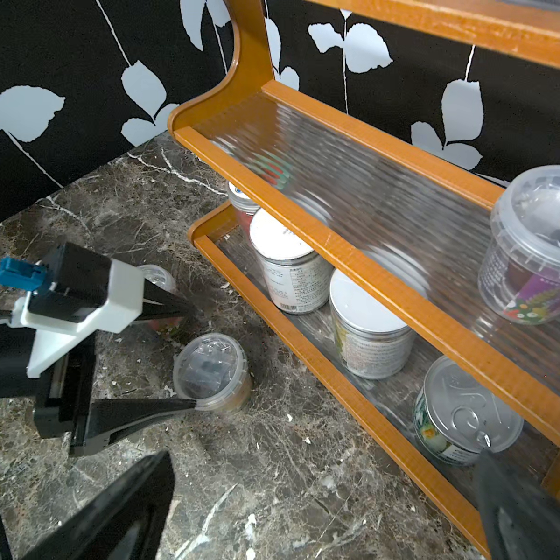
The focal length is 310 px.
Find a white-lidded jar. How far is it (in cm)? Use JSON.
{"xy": [297, 271], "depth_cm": 31.6}
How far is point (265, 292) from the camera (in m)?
0.418
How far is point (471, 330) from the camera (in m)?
0.199
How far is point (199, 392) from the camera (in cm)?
29.4
